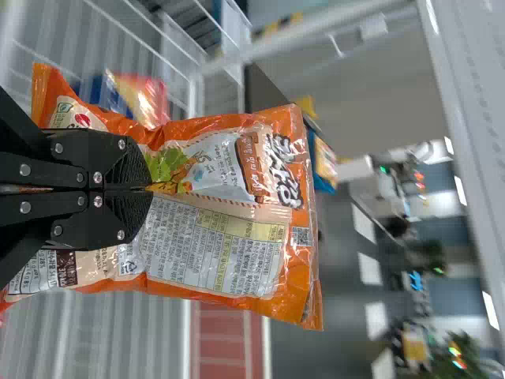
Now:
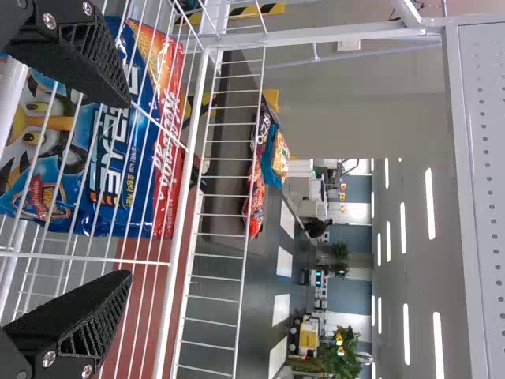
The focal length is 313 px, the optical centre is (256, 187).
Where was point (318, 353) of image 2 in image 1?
[432, 366]
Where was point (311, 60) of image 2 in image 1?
[336, 58]
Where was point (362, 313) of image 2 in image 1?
[475, 313]
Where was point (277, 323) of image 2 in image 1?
[375, 335]
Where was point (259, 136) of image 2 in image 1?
[295, 146]
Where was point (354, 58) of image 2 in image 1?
[382, 43]
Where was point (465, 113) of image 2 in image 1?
[449, 66]
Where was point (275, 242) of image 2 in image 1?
[354, 251]
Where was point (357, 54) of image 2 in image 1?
[382, 38]
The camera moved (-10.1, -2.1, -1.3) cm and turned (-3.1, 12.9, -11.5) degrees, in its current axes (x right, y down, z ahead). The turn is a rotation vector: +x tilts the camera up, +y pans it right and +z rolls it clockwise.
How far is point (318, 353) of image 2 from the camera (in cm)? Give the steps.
Same point in image 1: (432, 366)
Lens distortion: small
With the camera's turn undone = (432, 366) rotated by (3.1, -12.9, 11.5) degrees = (313, 353)
Shift in x = 313 - 318 = -5 px, too small to triangulate
Depth by eye ≈ 709.0 cm
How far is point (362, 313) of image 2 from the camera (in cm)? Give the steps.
Same point in image 1: (475, 313)
Lens distortion: small
With the camera's turn undone = (475, 313) rotated by (3.1, -12.9, 11.5) degrees = (357, 311)
Shift in x = 357 - 362 = -5 px, too small to triangulate
Depth by eye ≈ 855.6 cm
